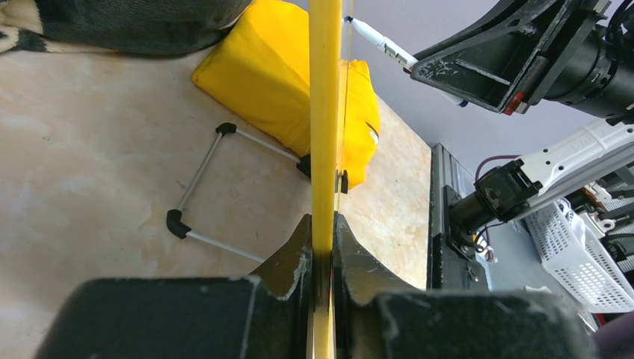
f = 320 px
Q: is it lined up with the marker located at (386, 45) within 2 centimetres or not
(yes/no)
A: No
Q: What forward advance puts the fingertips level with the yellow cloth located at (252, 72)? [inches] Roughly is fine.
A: 10 inches
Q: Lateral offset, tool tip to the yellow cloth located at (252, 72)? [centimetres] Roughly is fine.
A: Left by 8 centimetres
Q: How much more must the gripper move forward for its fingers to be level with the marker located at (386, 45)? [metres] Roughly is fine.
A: 0.16 metres
